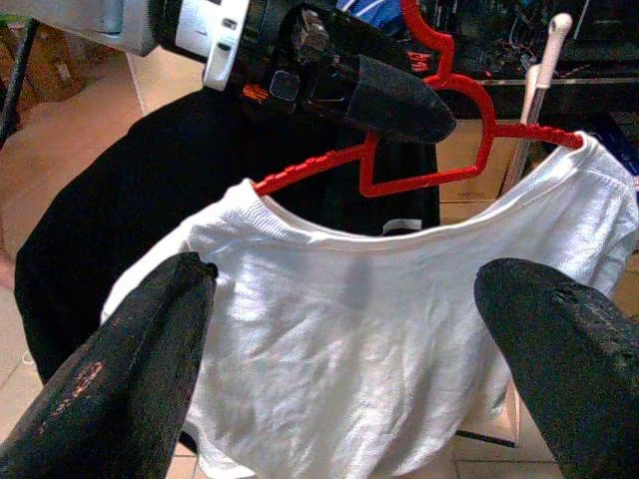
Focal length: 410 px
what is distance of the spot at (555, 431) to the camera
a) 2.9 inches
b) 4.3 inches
a
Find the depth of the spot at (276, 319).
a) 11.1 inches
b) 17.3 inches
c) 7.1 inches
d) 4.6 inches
a
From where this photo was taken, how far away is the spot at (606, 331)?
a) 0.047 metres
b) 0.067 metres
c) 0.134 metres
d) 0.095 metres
b
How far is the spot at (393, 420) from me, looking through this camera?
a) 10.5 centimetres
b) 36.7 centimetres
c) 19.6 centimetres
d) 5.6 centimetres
b
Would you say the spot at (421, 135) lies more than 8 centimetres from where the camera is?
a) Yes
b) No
a
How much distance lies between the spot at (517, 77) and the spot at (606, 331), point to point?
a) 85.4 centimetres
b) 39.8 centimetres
a
